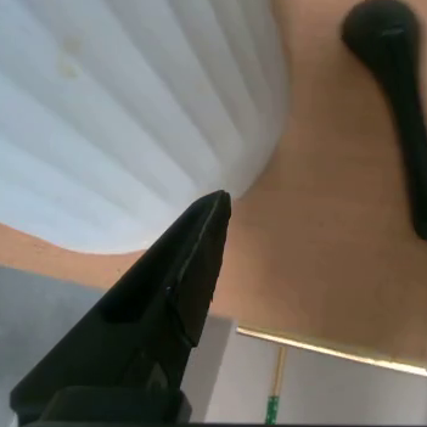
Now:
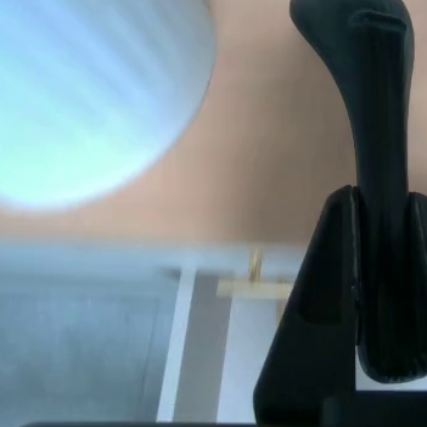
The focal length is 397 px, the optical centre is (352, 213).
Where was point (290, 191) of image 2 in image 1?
[352, 299]
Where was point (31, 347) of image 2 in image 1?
[23, 315]
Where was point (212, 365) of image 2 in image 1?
[207, 388]
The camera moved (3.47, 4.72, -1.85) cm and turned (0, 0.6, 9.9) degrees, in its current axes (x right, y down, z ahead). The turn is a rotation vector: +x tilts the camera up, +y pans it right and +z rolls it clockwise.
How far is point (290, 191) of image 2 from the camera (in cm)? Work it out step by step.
Match in image 1: (352, 299)
Lens distortion: small
With the camera's turn undone = (352, 299) rotated by (0, -0.6, -9.9) degrees = (363, 298)
Disparity in y = 298 − 191 = 107 px
Pixels from centre = 298 − 213 = 85 px
Depth = (focal length × move down − pixels from centre × move ahead) / disparity = (397 × 4.72 − 85 × (-1.85)) / 107 = (1873.84 − (-157.25)) / 107 = 2031.09 / 107 = 19.0 cm
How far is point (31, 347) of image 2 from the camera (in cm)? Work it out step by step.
Match in image 1: (23, 315)
Lens distortion: too large to triangulate
Depth by eye ≈ 87.9 cm
